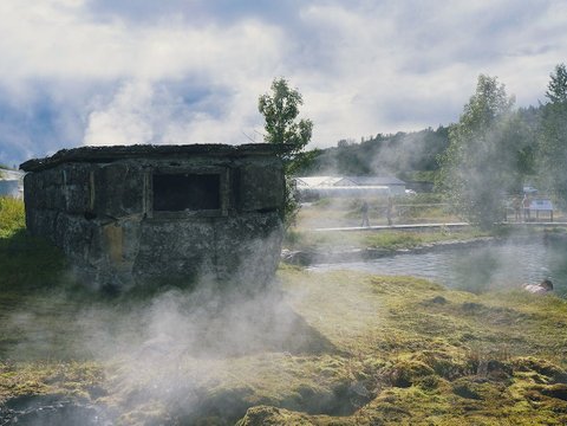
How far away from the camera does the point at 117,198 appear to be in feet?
30.6

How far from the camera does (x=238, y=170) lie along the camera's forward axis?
1000 centimetres

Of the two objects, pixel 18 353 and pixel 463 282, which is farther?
pixel 463 282

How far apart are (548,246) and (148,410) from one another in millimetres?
29145

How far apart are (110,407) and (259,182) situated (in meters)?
5.09

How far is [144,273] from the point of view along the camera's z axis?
965 centimetres

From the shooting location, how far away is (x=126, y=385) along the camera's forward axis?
6.15 m

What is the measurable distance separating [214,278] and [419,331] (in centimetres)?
347

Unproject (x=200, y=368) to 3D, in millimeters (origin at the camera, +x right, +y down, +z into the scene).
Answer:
(-908, 1695, 6448)

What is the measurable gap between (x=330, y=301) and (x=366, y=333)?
221cm

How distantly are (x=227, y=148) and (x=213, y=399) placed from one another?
16.1ft

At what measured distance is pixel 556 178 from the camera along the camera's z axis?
2149 inches

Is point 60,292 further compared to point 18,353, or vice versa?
point 60,292

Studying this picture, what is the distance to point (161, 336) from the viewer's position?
7.23m

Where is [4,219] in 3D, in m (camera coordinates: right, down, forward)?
(-7.72, 0.18, 16.51)

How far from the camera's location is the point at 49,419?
573 cm

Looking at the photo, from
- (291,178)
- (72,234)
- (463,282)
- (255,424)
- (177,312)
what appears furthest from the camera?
(291,178)

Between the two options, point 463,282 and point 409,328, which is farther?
point 463,282

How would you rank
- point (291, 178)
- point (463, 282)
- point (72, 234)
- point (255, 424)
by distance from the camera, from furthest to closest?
1. point (291, 178)
2. point (463, 282)
3. point (72, 234)
4. point (255, 424)

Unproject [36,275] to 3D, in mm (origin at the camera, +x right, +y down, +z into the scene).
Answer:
(-4448, 1116, 10718)

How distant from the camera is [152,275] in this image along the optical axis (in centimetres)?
968

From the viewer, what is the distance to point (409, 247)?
27.6 metres

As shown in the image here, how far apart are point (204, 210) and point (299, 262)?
41.9ft
